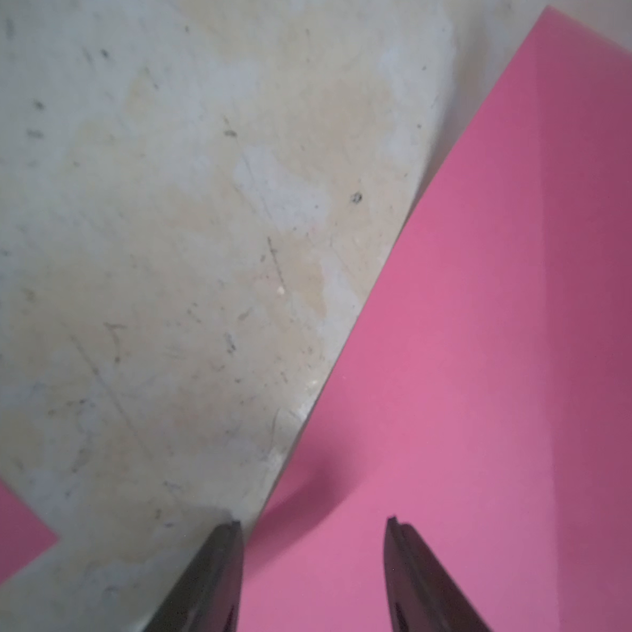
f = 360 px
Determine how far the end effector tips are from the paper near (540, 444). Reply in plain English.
99 mm.
